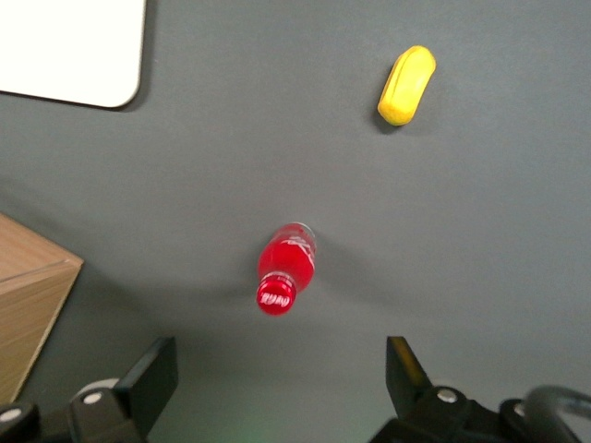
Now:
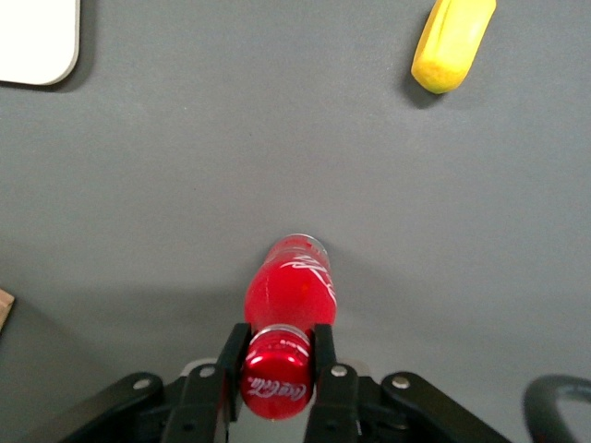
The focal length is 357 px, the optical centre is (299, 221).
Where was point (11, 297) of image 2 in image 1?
[81, 260]
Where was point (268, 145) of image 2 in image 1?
[273, 156]
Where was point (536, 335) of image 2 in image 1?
[464, 301]
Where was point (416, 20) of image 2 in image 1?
[383, 71]
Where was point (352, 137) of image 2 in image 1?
[334, 153]
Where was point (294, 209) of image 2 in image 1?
[290, 203]
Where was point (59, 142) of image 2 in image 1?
[121, 148]
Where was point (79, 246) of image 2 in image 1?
[132, 225]
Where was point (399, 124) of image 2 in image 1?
[368, 144]
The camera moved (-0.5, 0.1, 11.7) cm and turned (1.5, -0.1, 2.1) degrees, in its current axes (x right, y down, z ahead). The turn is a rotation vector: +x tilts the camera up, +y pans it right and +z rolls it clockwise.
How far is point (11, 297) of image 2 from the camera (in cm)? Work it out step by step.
In image 1: (81, 260)
Lens distortion: small
Corrected for the turn = (81, 260) rotated by (-1.5, 0.1, -2.1) degrees = (83, 277)
Disparity in x = 83 - 11 = 72 px
Pixels from centre = 83 - 299 = -216 px
Depth = (focal length · move right - pixels from centre · move ahead) / disparity = (357 · (-0.5) - (-216) · 11.7) / 72 = (-178.5 - (-2527.2)) / 72 = 2348.7 / 72 = 32.6 cm
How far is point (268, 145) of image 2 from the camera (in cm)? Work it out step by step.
In image 1: (273, 156)
Lens distortion: small
Corrected for the turn = (273, 156) rotated by (-1.5, 0.1, -2.1) degrees = (272, 167)
Disparity in y = 167 - 145 = 22 px
Pixels from centre = 167 - 221 = -54 px
Depth = (focal length · move down - pixels from centre · move ahead) / disparity = (357 · 0.1 - (-54) · 11.7) / 22 = (35.7 - (-631.8)) / 22 = 667.5 / 22 = 30.3 cm
